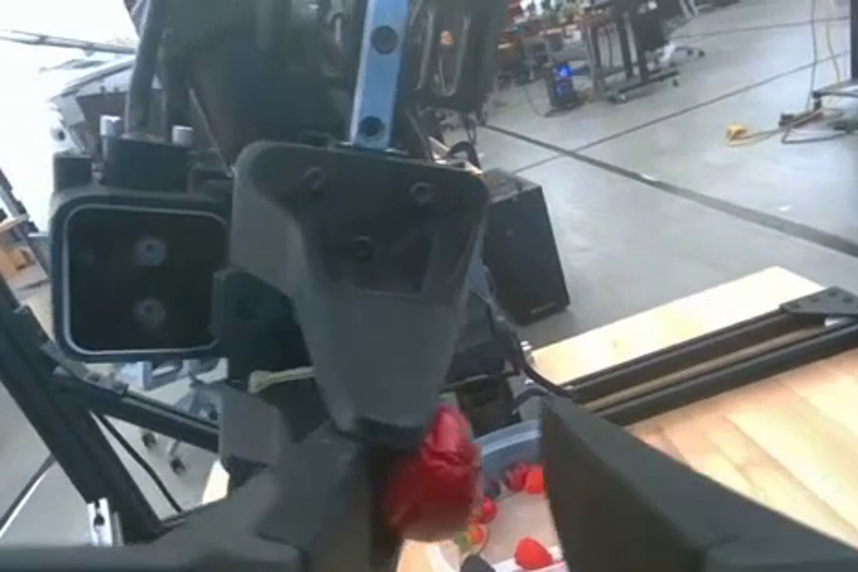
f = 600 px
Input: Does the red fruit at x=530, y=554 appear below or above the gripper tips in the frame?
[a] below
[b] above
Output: a
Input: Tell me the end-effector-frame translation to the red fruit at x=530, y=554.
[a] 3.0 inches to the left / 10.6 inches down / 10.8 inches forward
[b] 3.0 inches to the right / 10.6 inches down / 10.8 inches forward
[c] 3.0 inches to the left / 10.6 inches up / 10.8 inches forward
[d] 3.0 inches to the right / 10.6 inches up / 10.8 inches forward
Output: b
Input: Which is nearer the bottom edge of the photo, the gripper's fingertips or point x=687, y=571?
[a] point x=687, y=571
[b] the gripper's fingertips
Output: a
